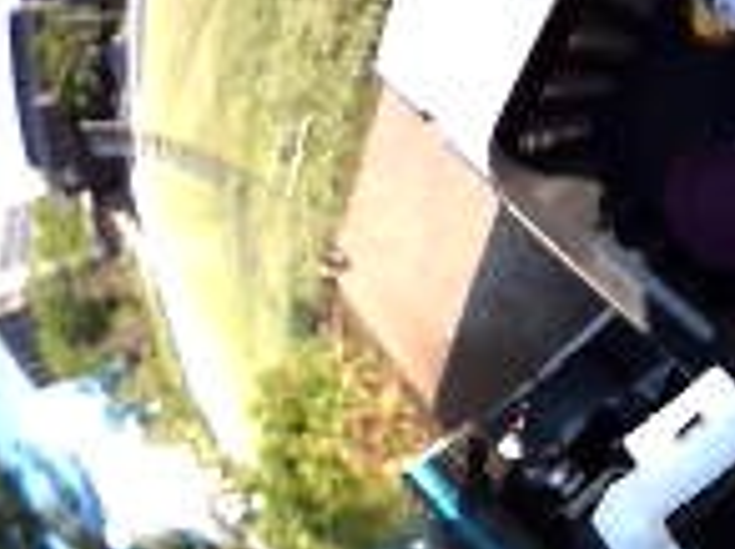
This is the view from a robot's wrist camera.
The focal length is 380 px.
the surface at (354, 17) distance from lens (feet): 4.3
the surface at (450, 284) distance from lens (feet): 4.6
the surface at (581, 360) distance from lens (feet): 2.0
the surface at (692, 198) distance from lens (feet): 0.6
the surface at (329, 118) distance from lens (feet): 5.5
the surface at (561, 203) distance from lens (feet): 0.8
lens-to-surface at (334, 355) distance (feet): 7.4
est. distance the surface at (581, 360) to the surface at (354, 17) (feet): 4.7
